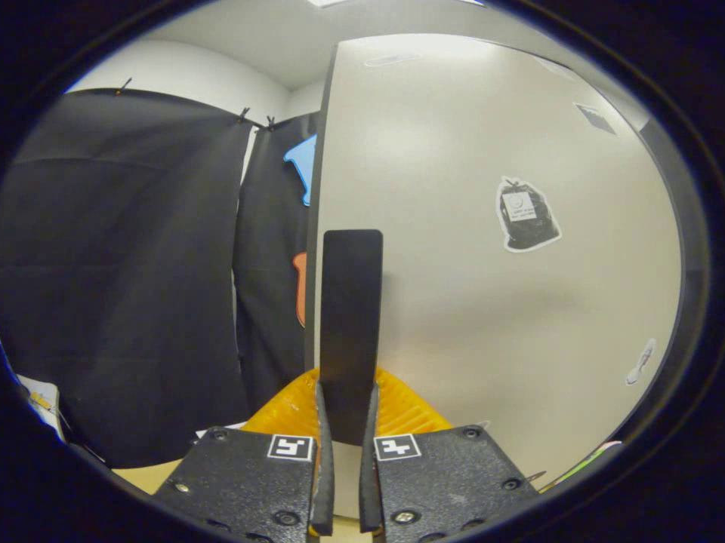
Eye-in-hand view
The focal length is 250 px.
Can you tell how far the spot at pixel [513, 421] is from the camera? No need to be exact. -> 0.11 metres
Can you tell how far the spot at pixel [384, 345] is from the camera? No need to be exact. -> 0.14 metres
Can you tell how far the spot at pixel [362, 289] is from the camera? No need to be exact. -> 0.11 metres
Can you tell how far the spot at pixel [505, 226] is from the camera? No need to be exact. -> 0.12 metres
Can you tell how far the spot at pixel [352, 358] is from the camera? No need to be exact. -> 0.11 metres
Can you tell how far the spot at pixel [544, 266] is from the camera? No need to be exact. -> 0.12 metres
